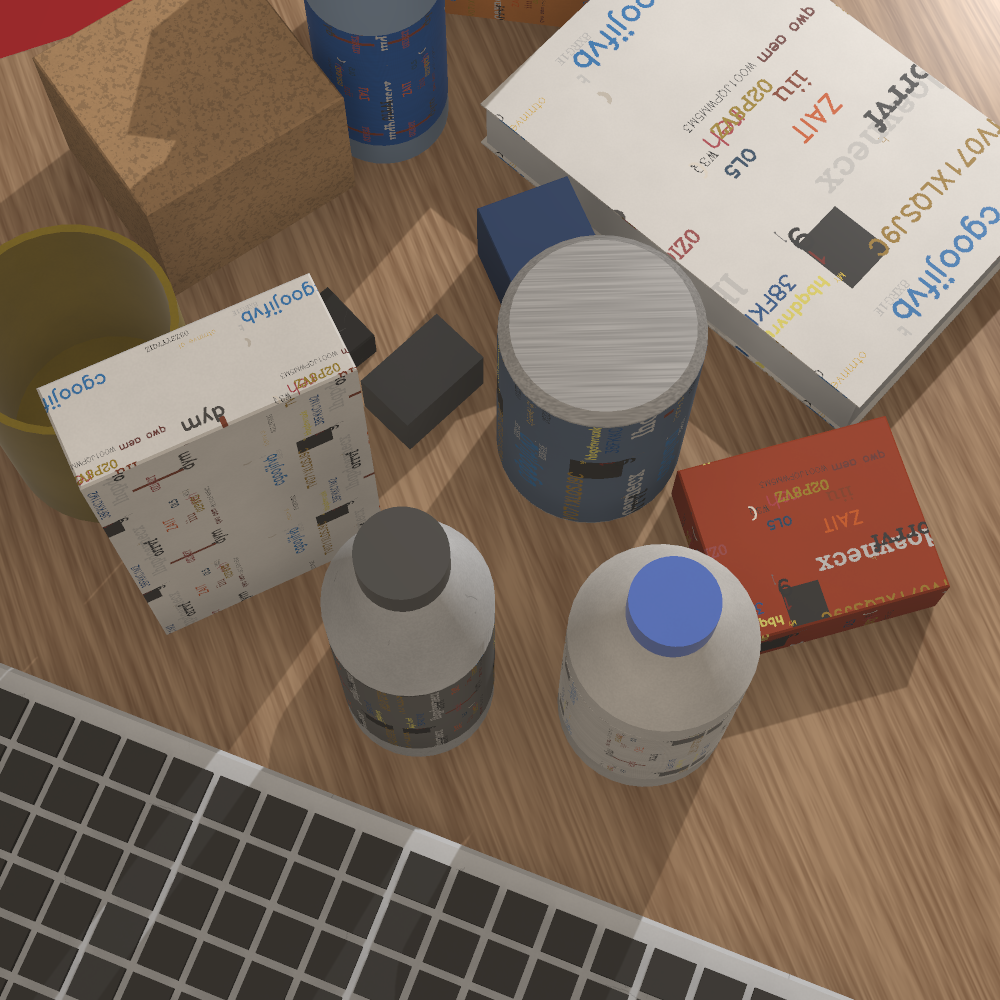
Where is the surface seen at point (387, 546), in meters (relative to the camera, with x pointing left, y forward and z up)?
(0.034, 0.577, -0.014)

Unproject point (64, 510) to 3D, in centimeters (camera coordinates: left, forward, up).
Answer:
(17.2, 74.5, -0.4)

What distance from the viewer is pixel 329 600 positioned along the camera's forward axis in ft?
2.018

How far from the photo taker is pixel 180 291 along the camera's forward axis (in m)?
0.782

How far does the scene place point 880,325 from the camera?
746 mm

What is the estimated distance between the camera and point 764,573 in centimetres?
71.6

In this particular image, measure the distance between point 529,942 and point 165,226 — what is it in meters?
0.305

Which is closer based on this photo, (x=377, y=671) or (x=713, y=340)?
(x=377, y=671)

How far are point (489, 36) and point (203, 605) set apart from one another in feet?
0.938

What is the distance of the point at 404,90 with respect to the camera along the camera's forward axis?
2.477ft

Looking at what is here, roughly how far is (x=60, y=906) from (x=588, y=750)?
200 millimetres

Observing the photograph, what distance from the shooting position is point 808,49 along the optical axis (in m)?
0.789

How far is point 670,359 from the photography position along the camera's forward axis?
655mm

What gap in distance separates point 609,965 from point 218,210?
32.7cm

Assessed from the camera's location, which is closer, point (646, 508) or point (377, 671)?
point (377, 671)

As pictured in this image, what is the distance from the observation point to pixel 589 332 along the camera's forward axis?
2.160 feet

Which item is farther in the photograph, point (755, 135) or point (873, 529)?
point (755, 135)
